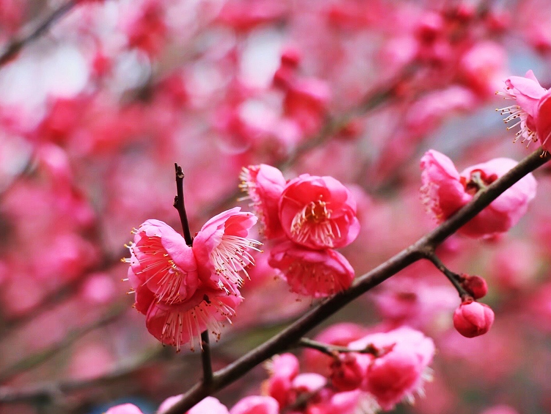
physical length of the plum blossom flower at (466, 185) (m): 0.026
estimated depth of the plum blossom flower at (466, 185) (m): 0.253
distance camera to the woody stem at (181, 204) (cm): 21.2
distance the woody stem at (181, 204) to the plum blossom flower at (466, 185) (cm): 7.3
